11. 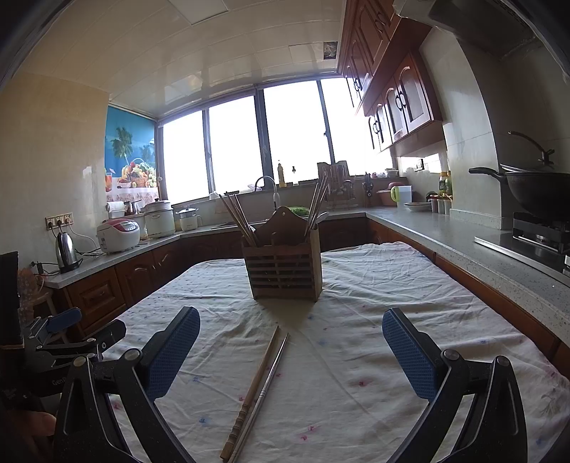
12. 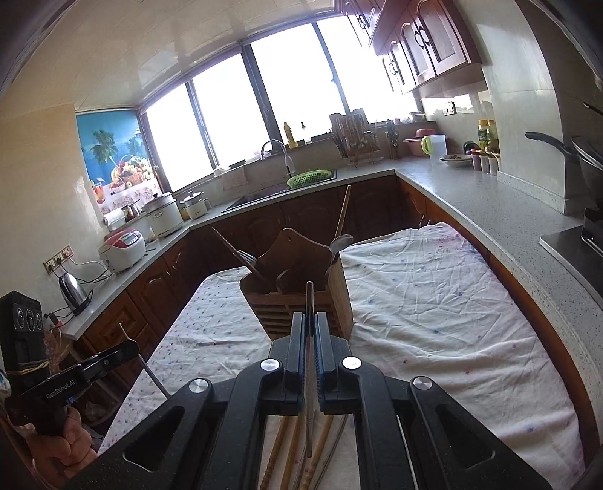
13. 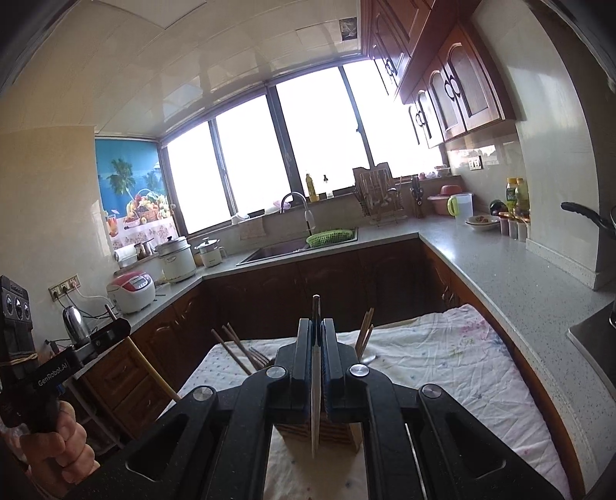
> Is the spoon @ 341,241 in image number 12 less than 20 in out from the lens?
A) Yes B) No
A
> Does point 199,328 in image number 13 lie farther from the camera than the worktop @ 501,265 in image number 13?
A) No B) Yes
B
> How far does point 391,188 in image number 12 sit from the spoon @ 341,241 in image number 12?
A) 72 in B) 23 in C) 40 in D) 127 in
C
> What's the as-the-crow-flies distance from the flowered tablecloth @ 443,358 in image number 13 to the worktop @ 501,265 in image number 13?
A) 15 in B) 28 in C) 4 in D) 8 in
A
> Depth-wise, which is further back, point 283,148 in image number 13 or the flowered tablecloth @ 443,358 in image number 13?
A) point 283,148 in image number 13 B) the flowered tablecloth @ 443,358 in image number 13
A
